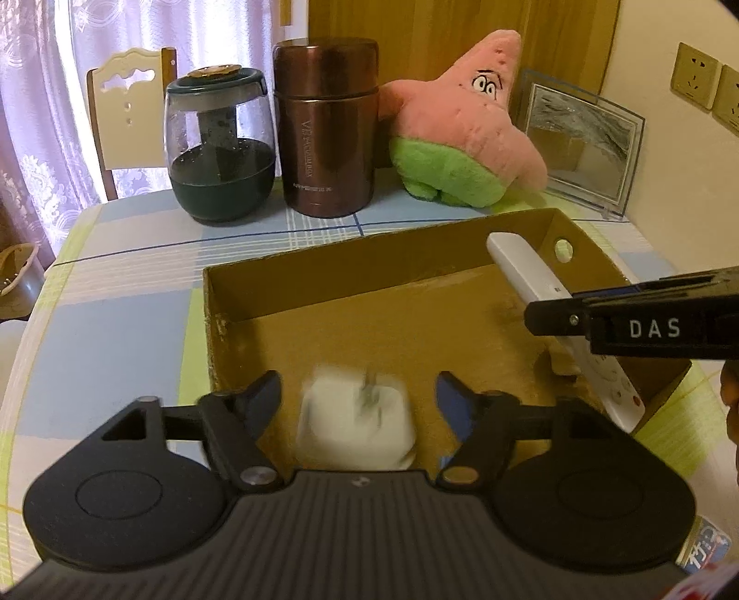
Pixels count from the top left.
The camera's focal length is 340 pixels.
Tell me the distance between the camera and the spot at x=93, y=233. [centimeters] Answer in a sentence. It's 33.8cm away.
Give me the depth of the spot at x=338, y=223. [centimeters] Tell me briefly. Close to 37.3cm.
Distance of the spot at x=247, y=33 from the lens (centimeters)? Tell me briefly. Roughly 87.1cm from the viewpoint.
